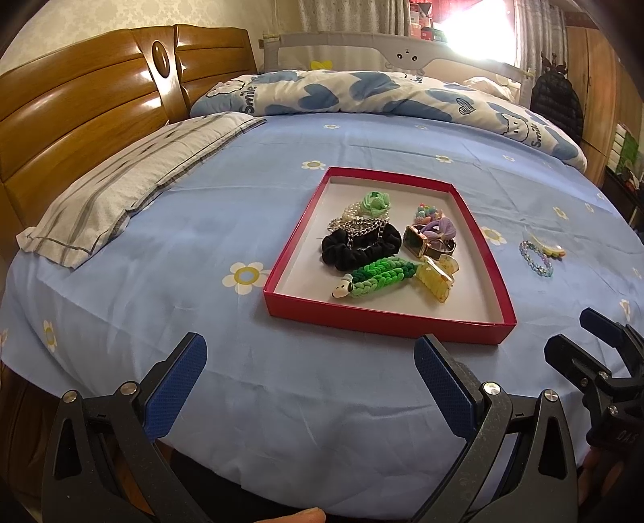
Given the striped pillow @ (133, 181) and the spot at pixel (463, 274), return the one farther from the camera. The striped pillow @ (133, 181).
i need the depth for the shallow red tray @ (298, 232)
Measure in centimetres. 25.9 centimetres.
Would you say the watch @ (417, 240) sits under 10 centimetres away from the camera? No.
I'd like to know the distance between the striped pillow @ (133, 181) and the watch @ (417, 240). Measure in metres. 0.486 metres.
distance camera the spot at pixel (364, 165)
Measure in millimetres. 451 millimetres.
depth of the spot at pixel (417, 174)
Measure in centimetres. 42.3 centimetres.
